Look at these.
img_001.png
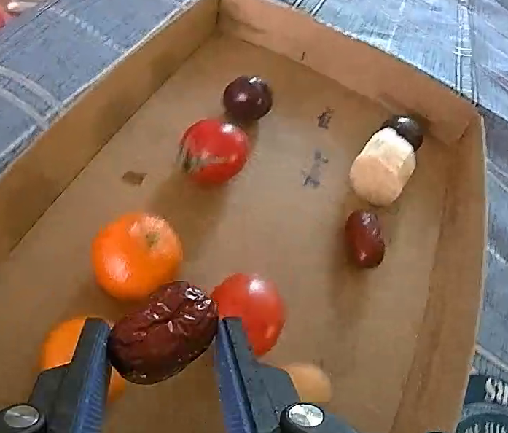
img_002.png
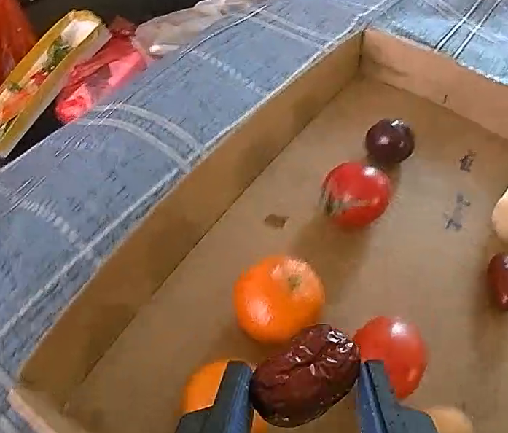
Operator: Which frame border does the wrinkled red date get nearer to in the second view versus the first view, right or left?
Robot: right
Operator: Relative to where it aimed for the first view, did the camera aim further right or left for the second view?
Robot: left
